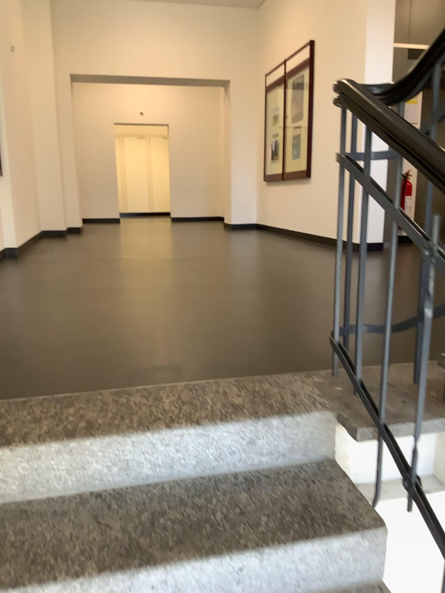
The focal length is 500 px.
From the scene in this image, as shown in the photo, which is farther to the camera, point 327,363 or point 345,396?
point 327,363

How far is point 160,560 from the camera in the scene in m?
1.10

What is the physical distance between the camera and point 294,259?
4.48 meters

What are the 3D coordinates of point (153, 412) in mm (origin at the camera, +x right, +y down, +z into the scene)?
(-203, 363, 1470)

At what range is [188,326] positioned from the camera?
2391 millimetres

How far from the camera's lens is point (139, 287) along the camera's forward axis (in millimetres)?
3363

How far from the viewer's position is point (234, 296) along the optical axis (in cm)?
305

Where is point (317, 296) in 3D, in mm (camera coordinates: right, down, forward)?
(592, 40, 3059)

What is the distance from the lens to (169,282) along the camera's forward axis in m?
3.50

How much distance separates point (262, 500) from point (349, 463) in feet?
1.08

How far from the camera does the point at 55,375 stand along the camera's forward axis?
1767mm

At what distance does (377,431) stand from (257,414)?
0.34m

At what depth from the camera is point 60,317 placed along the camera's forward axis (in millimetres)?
2592

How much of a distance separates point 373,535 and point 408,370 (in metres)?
0.71

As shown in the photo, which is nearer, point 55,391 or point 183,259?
point 55,391

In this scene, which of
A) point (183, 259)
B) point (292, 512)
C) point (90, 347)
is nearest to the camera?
point (292, 512)

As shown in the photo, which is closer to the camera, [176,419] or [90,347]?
[176,419]

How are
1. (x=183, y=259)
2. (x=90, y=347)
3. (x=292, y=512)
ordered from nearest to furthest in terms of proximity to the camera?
1. (x=292, y=512)
2. (x=90, y=347)
3. (x=183, y=259)

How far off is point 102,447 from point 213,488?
0.32 meters

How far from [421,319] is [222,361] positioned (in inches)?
36.2

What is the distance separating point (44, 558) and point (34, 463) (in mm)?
253

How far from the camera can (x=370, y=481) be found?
1479 millimetres

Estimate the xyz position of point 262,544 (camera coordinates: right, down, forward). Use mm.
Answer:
(93, 589, 1147)
